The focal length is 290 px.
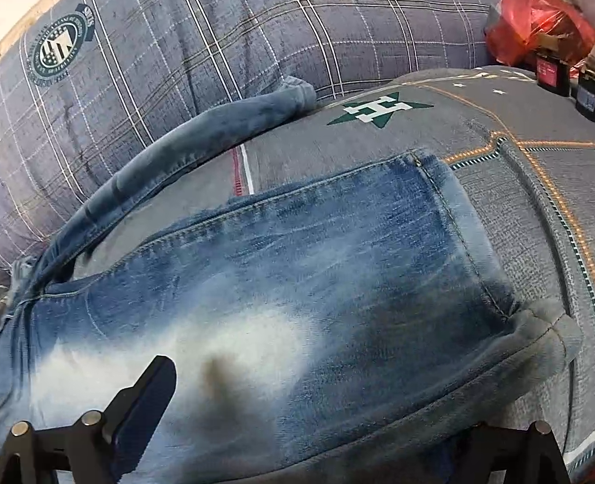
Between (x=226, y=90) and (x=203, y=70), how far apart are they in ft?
0.16

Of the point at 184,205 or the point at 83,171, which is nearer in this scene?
the point at 184,205

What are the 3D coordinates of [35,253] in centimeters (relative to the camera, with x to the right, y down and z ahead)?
(-54.7, 0.2, 40.8)

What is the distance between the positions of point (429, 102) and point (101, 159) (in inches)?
18.63

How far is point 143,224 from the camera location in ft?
0.89

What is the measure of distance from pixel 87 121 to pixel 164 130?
0.470ft

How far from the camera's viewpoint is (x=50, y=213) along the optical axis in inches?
15.13

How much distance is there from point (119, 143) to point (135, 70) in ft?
0.41

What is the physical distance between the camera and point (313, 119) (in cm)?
30.3

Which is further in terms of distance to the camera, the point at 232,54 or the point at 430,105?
the point at 232,54

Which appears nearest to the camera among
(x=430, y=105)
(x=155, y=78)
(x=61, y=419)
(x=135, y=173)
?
(x=61, y=419)

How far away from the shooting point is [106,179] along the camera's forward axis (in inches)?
15.46

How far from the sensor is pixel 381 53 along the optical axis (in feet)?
1.22

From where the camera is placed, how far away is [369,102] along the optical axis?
295 mm

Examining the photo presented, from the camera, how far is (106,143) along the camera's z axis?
365mm

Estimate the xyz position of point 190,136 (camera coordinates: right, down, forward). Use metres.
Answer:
(-0.121, -0.126, 0.300)

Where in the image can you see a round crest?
[57, 47]

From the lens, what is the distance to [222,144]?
316 millimetres
